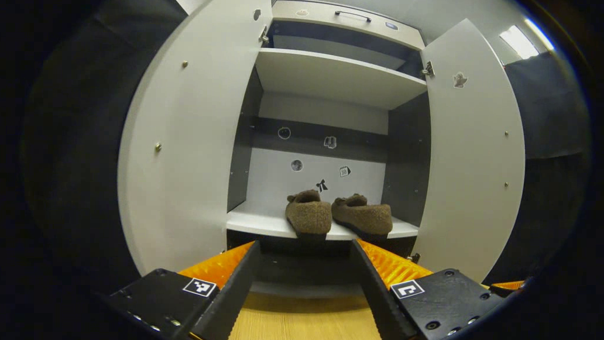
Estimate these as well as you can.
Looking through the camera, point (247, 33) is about 24cm away.
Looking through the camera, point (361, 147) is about 63cm away.
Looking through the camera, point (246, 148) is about 54cm away.
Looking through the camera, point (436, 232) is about 31cm away.
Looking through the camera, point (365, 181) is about 65cm away.
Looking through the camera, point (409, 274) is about 8cm away.
